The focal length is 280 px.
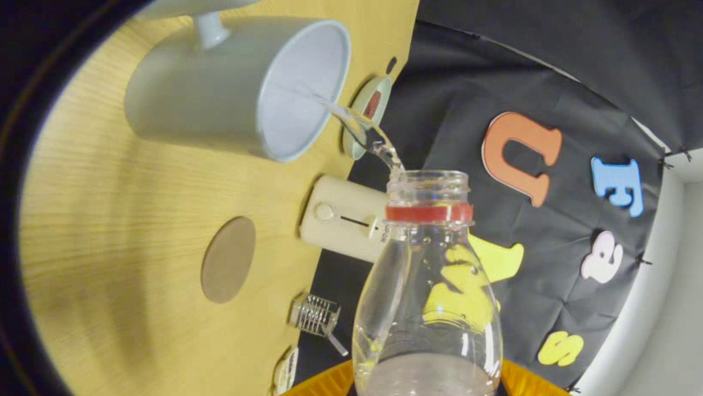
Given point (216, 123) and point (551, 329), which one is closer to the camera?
point (216, 123)

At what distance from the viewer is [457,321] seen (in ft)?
0.254

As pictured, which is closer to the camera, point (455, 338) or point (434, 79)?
point (455, 338)

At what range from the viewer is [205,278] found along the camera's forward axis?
22.2cm

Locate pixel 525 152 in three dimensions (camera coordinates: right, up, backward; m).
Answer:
(0.568, 0.207, -0.817)

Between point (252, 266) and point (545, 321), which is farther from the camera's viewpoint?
point (545, 321)

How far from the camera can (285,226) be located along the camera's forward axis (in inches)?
15.69

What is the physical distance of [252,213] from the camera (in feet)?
0.958

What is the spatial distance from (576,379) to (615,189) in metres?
1.147

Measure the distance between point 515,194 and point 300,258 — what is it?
28.17 inches

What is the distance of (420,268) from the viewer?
0.284ft

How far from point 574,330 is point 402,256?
1.321 metres

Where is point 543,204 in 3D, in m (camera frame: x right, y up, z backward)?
(0.654, 0.001, -0.813)

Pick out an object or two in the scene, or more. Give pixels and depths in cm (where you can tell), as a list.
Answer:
- cup (239, 90): 8.5 cm
- table (119, 231)
- bottle (428, 317): 8.0 cm
- coaster (228, 260): 25.8 cm

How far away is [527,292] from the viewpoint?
807 mm

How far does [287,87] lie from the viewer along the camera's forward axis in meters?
0.105

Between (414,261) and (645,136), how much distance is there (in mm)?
1591

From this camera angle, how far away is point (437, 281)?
0.083 metres
